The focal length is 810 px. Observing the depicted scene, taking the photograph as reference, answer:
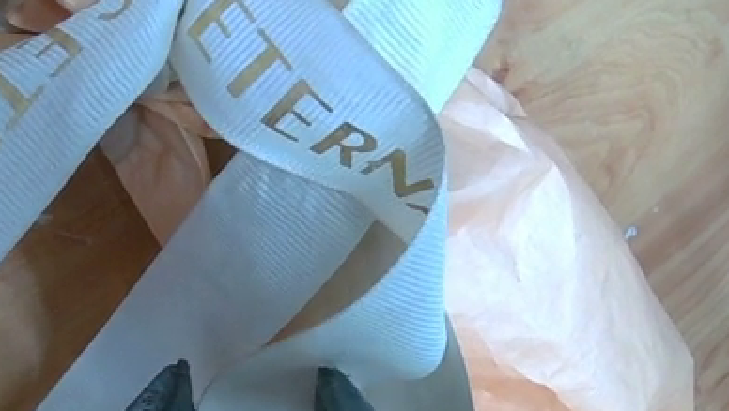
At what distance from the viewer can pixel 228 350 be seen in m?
0.14

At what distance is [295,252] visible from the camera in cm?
13.0

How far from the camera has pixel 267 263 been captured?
0.13 metres

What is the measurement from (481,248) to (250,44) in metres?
0.06

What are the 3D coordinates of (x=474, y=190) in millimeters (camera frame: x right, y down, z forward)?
(18, -2, 145)

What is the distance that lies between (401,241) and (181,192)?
0.05 meters

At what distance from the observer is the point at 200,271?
135 mm

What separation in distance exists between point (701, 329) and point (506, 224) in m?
0.18

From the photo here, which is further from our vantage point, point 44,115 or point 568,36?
point 568,36

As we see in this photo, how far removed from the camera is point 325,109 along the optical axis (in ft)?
0.39

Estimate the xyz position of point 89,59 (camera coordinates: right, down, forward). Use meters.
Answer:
(-0.038, -0.020, 0.110)

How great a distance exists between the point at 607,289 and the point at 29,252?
0.408 ft

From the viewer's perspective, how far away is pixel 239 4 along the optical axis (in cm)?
11.8

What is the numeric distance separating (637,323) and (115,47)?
127 mm

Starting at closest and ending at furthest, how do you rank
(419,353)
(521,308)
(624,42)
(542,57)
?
(419,353), (521,308), (542,57), (624,42)

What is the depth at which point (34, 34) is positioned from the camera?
12.3 centimetres

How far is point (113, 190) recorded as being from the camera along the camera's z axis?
0.610 feet

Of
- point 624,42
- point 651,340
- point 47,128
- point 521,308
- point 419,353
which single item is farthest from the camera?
point 624,42

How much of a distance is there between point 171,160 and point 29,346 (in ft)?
0.19

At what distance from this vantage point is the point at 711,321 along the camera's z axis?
305 mm

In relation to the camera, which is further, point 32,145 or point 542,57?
point 542,57

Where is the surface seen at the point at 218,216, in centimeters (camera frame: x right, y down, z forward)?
(-2.4, 0.2, 13.1)

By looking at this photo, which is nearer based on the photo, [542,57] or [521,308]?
[521,308]
